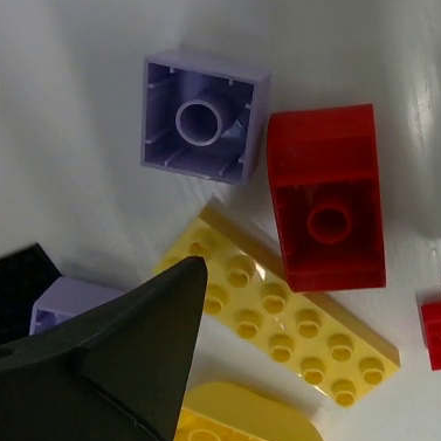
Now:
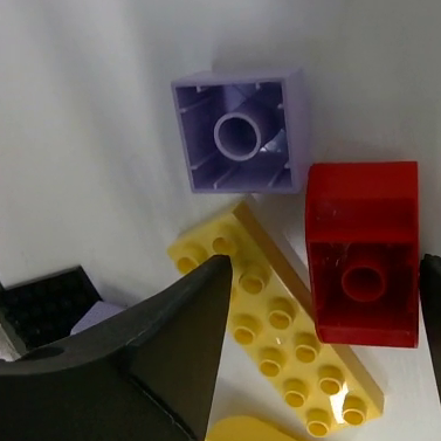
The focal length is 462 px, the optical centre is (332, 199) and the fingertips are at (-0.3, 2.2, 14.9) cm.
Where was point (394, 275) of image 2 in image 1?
[358, 214]
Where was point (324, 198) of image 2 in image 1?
[284, 144]
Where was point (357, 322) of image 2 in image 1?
[326, 266]
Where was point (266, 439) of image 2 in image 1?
[242, 402]
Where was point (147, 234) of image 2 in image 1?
[104, 208]
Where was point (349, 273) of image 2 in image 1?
[314, 215]
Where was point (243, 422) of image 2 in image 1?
[217, 388]
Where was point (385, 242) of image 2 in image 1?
[347, 181]
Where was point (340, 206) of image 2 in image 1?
[301, 150]
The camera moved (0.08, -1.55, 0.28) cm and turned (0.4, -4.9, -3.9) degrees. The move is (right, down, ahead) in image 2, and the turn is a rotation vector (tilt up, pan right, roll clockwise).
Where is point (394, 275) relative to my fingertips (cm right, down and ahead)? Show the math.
Same point in image 1: (358, 214)
Lens distortion: small
Without the rotation = (358, 214) rotated by (-0.4, 4.9, 3.9) degrees = (397, 220)
Disparity in y = 220 - 275 = -55 px
Pixels from centre = 220 - 199 = 21 px
Depth = (focal length × move down - pixels from centre × move ahead) / disparity = (462 × (-1.55) - 21 × 0.28) / (-55) = (-716.1 - 5.88) / (-55) = -721.98 / (-55) = 13.1 cm
Right of the camera = (x - centre x) × depth / focal length = (394 - 332) × 13.1 / 462 = 1.8 cm
Down from the camera = (y - centre y) × depth / focal length = (275 - 199) × 13.1 / 462 = 2.2 cm
From the fingertips = (right, down, depth) - fingertips = (1.8, 2.2, 13.1) - (-0.3, 2.2, 14.9) = (2.1, 0.0, -1.8) cm
Would the fingertips close on that exact spot? maybe
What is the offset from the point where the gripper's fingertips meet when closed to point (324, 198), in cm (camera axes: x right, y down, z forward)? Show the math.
Same point in image 1: (284, 144)
Lens distortion: small
Without the rotation = (284, 144) rotated by (-0.4, 4.9, 3.9) degrees = (327, 146)
Disparity in y = 146 - 198 = -52 px
Pixels from centre = 146 - 199 = -53 px
Depth = (focal length × move down - pixels from centre × move ahead) / disparity = (462 × (-1.55) - (-53) × 0.28) / (-52) = (-716.1 - (-14.84)) / (-52) = -701.26 / (-52) = 13.5 cm
Right of the camera = (x - centre x) × depth / focal length = (324 - 332) × 13.5 / 462 = -0.2 cm
Down from the camera = (y - centre y) × depth / focal length = (198 - 199) × 13.5 / 462 = 0.0 cm
From the fingertips = (right, down, depth) - fingertips = (-0.2, 0.0, 13.5) - (-0.3, 2.2, 14.9) = (0.1, -2.2, -1.4) cm
Would the fingertips close on that exact spot? no
